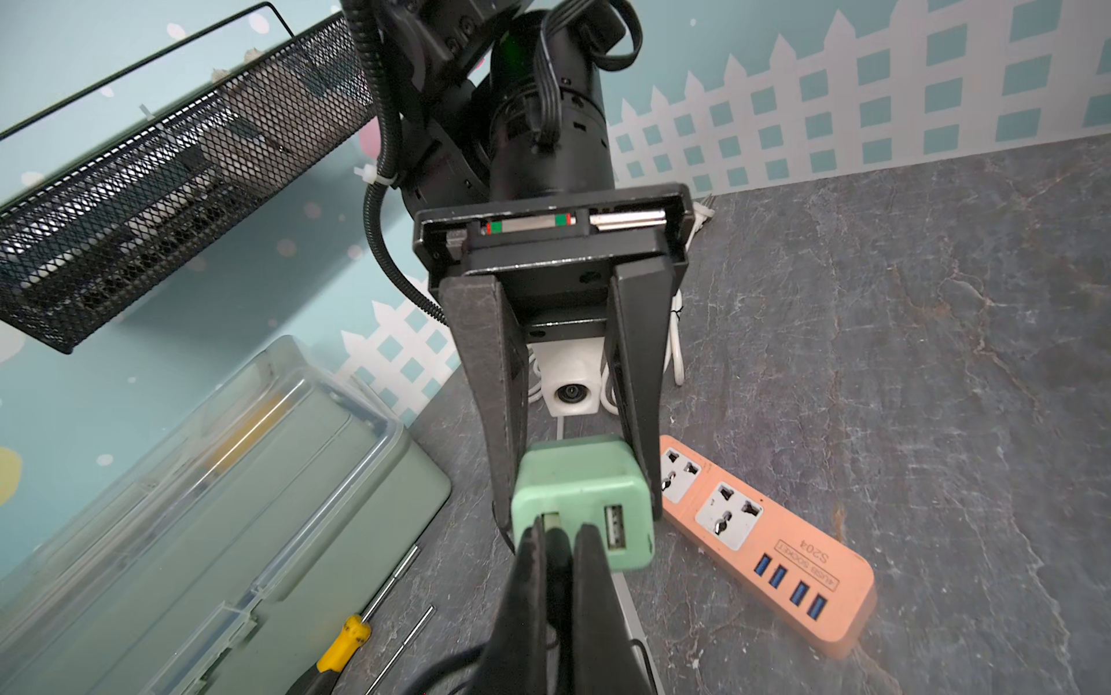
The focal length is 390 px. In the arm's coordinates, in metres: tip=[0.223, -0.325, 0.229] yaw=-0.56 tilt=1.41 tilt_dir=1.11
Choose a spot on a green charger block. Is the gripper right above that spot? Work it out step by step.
Green charger block: at (582, 511)
Going straight down, the gripper lands: below the image
Offset right in the image ≈ 0.003 m
Offset up in the image ≈ 0.014 m
Image right, in the arm's axes = (cos(yaw), sin(yaw)) = (cos(-0.56), sin(-0.56)) = (0.847, -0.531)
Image up, in the arm's axes = (-sin(yaw), cos(yaw)) = (0.531, 0.847)
Move = offset right · image right + offset up · image up = 0.003 · (0.847, -0.531) + 0.014 · (0.531, 0.847) = (0.010, 0.010) m
Goal = tip + move = (0.223, -0.325) + (0.010, 0.010) = (0.233, -0.315) m
Distance to move = √(0.010² + 0.010²) = 0.014 m
Lined up (within 0.02 m)? 0.014 < 0.02, so yes
